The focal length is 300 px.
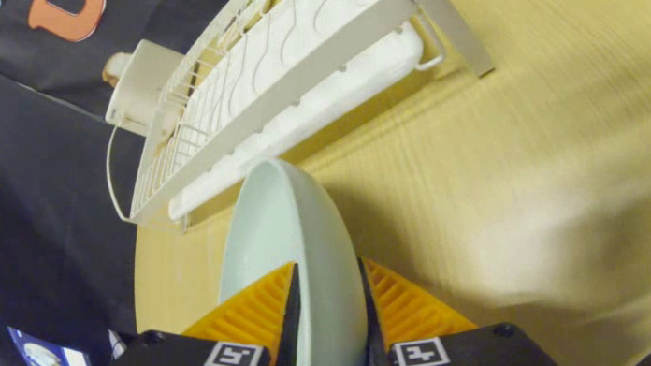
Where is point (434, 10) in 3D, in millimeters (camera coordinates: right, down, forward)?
(44, -77, 96)

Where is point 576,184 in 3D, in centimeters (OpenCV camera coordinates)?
(10.3, 0.6, 9.1)

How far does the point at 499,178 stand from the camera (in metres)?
0.120

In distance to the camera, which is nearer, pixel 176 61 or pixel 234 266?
pixel 234 266

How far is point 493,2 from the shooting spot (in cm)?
13.1

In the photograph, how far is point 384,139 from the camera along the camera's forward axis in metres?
0.176

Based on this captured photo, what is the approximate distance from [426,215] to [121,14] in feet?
3.096

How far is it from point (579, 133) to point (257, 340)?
15.1 centimetres

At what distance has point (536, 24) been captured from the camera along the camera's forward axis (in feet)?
0.360

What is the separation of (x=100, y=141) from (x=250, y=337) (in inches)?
43.83

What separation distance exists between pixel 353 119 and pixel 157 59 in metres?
0.557

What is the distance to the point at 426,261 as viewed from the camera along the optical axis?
0.138 meters

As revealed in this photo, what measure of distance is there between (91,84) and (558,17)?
1.175m

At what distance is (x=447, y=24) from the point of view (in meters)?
0.102

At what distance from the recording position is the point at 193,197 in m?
0.320

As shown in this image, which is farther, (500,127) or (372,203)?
(372,203)

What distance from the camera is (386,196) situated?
0.542ft

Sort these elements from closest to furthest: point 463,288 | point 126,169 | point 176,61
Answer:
1. point 463,288
2. point 176,61
3. point 126,169

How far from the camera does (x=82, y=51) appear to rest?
63.0 centimetres

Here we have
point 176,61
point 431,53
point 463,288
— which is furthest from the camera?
point 176,61

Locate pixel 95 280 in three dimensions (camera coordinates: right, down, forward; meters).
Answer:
(-0.862, 0.471, 0.833)

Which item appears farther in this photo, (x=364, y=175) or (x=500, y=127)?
(x=364, y=175)

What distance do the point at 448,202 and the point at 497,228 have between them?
2.9cm
